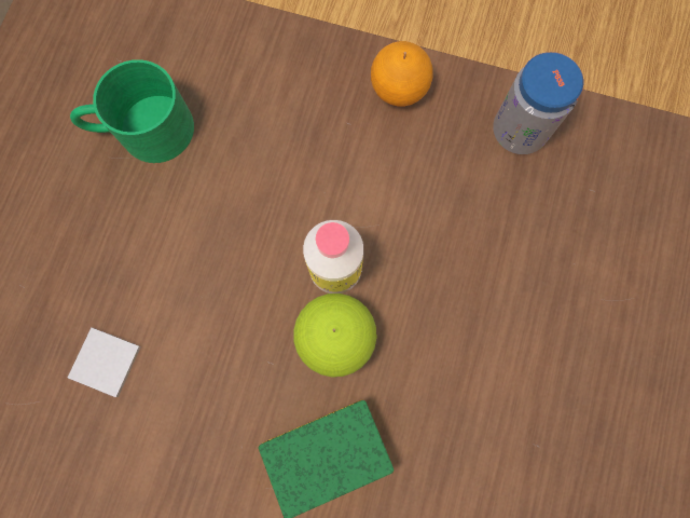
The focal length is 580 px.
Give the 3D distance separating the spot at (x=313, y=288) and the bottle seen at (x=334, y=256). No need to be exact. Around 12cm, point to point.
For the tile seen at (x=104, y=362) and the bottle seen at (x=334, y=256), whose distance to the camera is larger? The tile, it's more distant.
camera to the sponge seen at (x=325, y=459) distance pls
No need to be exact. That's 56cm.
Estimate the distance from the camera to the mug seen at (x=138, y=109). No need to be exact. Approximately 68cm.
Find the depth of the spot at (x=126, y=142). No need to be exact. 62cm, roughly.
